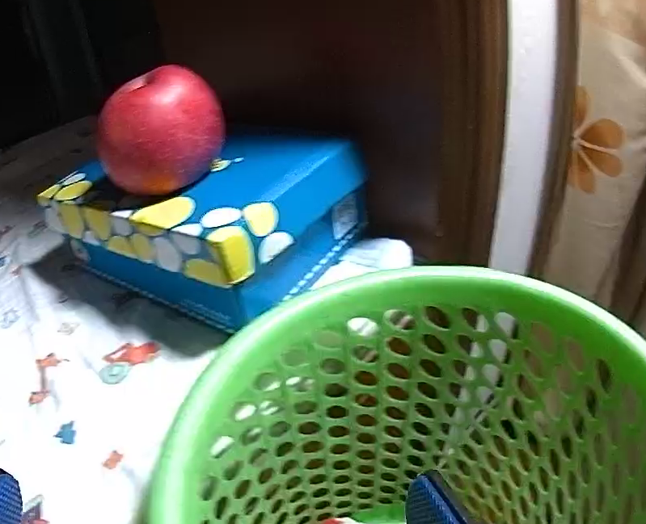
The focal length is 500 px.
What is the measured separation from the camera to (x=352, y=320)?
287 millimetres

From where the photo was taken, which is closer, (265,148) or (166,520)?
(166,520)

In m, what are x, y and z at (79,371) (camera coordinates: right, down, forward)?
(-0.167, 0.074, 0.308)

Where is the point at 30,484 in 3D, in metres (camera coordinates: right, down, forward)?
(-0.166, 0.127, 0.230)

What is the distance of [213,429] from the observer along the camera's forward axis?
8.52 inches

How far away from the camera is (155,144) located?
0.291 m

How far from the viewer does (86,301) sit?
0.379m

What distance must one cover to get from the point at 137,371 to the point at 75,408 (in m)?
0.048

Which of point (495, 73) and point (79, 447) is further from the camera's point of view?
point (495, 73)

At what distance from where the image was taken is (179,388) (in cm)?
28.7

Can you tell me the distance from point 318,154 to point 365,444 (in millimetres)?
206

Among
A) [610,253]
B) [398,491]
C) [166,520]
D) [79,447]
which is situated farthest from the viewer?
[610,253]

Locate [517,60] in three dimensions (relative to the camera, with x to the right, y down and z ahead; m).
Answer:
(0.194, -0.196, 0.429)

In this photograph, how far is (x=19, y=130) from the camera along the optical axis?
30.06 inches

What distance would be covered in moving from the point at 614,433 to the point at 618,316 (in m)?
0.619

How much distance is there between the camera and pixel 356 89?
0.348 meters

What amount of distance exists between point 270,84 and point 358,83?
0.088m

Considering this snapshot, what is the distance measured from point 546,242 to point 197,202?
1.787 ft

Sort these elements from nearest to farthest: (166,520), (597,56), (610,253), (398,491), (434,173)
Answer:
1. (166,520)
2. (434,173)
3. (398,491)
4. (597,56)
5. (610,253)

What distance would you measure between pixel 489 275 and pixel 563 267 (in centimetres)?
43.2

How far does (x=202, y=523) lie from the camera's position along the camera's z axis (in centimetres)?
19.4

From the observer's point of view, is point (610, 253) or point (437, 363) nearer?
point (437, 363)

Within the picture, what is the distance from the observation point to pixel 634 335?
24.2 centimetres
